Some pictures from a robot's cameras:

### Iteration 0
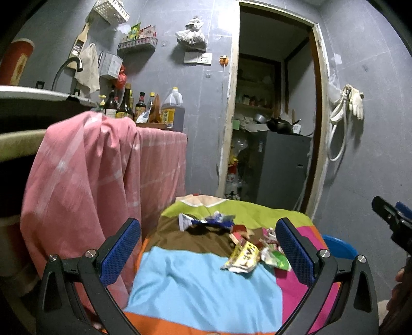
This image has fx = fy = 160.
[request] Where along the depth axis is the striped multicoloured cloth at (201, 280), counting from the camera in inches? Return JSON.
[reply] {"answer_in": 8.6}
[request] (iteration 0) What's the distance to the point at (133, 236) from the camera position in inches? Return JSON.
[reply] {"answer_in": 3.7}

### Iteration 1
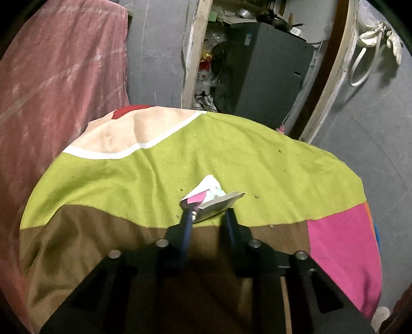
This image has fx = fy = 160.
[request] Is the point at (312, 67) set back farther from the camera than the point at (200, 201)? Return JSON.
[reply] {"answer": true}
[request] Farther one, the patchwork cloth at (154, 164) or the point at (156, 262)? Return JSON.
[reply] {"answer": "patchwork cloth at (154, 164)"}

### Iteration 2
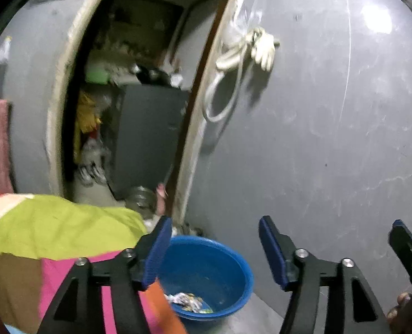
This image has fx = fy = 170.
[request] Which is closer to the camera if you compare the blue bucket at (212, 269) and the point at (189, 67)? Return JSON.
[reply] {"answer": "blue bucket at (212, 269)"}
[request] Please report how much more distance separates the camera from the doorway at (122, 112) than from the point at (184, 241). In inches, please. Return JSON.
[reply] {"answer_in": 19.1}
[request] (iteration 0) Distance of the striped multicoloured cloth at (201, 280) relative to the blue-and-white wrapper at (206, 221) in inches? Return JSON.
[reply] {"answer_in": 6.3}
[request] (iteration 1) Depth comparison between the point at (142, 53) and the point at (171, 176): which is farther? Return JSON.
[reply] {"answer": "point at (142, 53)"}
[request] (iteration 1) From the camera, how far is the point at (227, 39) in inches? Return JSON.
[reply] {"answer_in": 37.9}
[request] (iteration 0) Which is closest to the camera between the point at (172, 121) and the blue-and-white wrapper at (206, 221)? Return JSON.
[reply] {"answer": "blue-and-white wrapper at (206, 221)"}
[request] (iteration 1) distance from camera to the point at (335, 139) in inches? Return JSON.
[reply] {"answer_in": 26.5}
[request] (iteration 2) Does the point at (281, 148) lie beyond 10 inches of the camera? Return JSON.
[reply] {"answer": true}
